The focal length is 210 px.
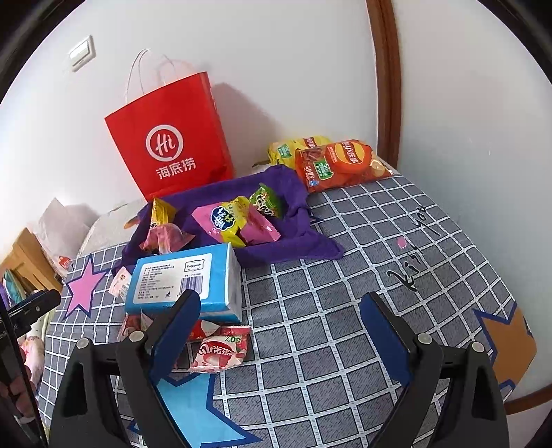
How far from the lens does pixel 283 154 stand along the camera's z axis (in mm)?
461

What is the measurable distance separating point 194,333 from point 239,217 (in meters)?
0.17

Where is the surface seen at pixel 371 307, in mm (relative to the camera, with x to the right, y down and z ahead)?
(45, 39, 88)

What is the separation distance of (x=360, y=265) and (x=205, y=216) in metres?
0.23

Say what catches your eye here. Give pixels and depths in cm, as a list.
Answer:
- red paper bag (172, 140): 37.4 cm
- strawberry packet (220, 350): 19.9 cm
- pink-and-yellow packet (231, 220): 30.4 cm
- purple cloth (293, 238): 28.6 cm
- blue tissue pack (185, 279): 23.0 cm

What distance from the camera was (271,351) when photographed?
0.682 feet

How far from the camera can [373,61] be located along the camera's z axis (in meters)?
0.43

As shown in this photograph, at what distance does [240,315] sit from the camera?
0.784ft

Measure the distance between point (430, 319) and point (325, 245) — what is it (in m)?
0.17

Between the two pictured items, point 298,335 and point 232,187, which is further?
point 232,187

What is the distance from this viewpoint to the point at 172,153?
0.39 metres

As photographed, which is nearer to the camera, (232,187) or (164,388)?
(164,388)

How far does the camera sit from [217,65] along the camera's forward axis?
39.5 centimetres

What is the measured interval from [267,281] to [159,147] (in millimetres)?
345

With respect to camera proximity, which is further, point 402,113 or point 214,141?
point 402,113

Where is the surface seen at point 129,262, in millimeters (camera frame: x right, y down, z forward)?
(-258, 64, 307)

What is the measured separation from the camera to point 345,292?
0.24 meters

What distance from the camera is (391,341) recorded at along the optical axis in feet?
0.22
